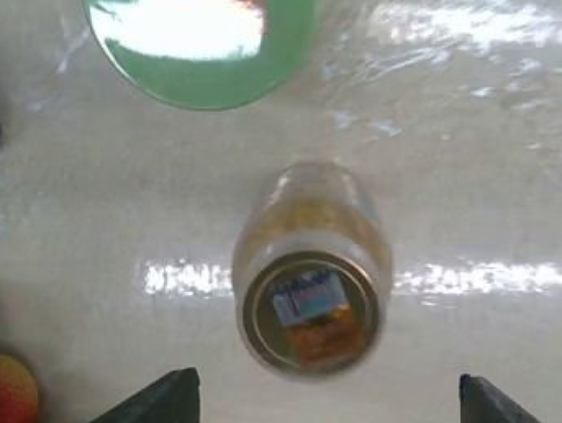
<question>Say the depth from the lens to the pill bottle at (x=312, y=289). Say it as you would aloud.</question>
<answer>seven inches</answer>
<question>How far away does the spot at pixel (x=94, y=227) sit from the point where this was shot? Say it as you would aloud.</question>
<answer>ten inches</answer>
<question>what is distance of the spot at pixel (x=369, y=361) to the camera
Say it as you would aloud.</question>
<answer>eleven inches</answer>
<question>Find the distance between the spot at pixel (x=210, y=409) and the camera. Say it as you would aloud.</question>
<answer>eleven inches</answer>
